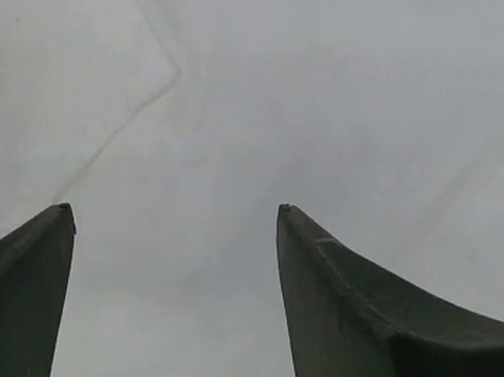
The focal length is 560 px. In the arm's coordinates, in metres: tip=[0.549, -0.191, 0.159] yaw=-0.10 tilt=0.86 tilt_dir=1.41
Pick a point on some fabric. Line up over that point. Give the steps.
Fabric: pixel (381, 34)
Where the gripper would land: (167, 181)
Error right in the image: about 0.110 m
Error up in the image: about 0.074 m
Image right, in the arm's axes = (cos(yaw), sin(yaw)) = (cos(-0.10), sin(-0.10)) = (0.995, -0.100)
Image up, in the arm's axes = (-sin(yaw), cos(yaw)) = (0.100, 0.995)
Move = error right * image right + error up * image up = 0.110 * (0.995, -0.100) + 0.074 * (0.100, 0.995) = (0.117, 0.063) m
New position = tip + move = (0.549, -0.191) + (0.117, 0.063) = (0.666, -0.128) m
Distance to move = sqrt(0.117^2 + 0.063^2) = 0.133 m
Lined up before moving (within 0.02 m)? 0.133 >= 0.02, so no
